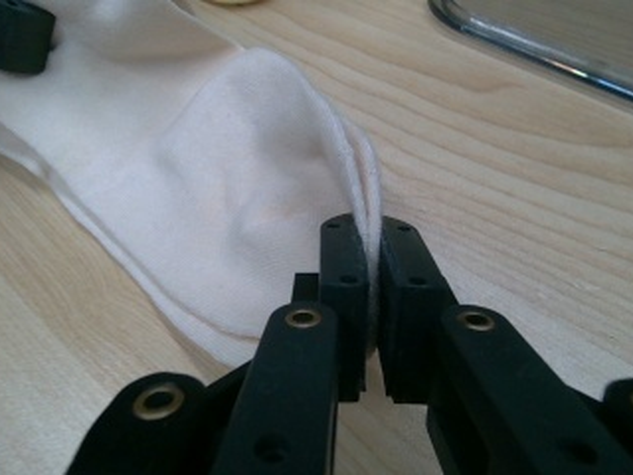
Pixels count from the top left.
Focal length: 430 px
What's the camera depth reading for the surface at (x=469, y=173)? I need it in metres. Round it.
Looks like 0.15 m.

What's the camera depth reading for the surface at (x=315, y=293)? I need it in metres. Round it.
Looks like 0.08 m.

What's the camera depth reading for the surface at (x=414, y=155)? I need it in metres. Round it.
Looks like 0.15 m.

